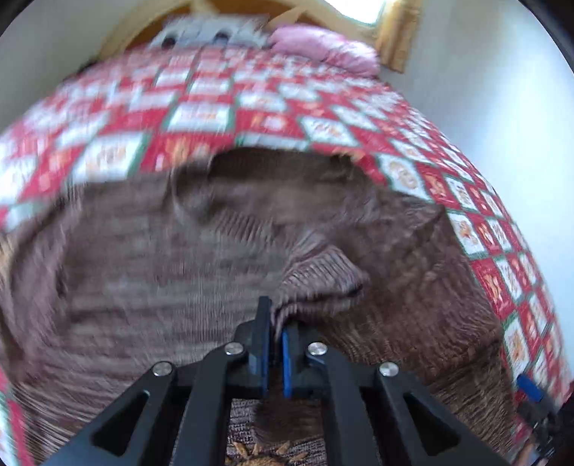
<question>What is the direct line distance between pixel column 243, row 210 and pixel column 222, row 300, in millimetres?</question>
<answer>76 millimetres.</answer>
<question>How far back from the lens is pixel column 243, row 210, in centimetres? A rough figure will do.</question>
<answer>18 centimetres.</answer>
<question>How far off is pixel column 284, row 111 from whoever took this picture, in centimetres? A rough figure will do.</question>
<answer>33 centimetres.</answer>
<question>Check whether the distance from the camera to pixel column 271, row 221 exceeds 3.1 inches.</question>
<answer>Yes.</answer>
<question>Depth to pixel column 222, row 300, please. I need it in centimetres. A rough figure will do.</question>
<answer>13 centimetres.</answer>
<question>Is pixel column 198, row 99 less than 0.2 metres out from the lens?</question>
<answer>No.</answer>
